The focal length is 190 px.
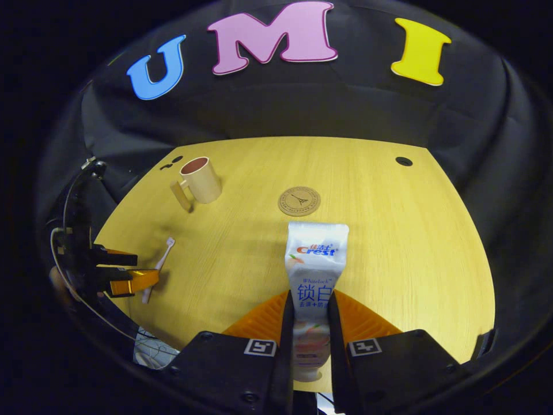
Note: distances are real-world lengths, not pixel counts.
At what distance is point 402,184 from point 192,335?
58.0 centimetres

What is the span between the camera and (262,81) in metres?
0.441

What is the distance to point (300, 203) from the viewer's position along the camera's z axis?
0.395m

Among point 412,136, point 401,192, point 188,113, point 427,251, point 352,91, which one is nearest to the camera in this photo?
point 427,251

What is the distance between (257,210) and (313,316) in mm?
315

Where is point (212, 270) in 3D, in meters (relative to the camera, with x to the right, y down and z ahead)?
(-0.120, 0.127, 0.307)

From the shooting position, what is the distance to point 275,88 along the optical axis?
1.510ft

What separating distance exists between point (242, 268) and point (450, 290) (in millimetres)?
369

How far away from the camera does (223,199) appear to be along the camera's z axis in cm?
45.1

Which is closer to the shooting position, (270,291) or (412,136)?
(270,291)

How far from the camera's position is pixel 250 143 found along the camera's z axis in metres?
0.668

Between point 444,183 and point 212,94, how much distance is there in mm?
795

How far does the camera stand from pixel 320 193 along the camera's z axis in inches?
16.02

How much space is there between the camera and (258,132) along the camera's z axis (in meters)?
0.649

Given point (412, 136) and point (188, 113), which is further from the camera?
point (188, 113)

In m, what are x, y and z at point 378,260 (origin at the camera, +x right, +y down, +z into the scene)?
(0.166, 0.099, 0.260)

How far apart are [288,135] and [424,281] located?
0.646 m

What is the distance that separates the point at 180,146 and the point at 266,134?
476 mm

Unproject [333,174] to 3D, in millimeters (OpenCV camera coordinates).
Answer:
(144, -98, 451)

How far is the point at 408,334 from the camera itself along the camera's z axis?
0.051 metres

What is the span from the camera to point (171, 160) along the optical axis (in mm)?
712

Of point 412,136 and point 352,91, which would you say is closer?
point 352,91

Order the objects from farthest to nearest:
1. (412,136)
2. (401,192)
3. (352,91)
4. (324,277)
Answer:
1. (412,136)
2. (352,91)
3. (401,192)
4. (324,277)
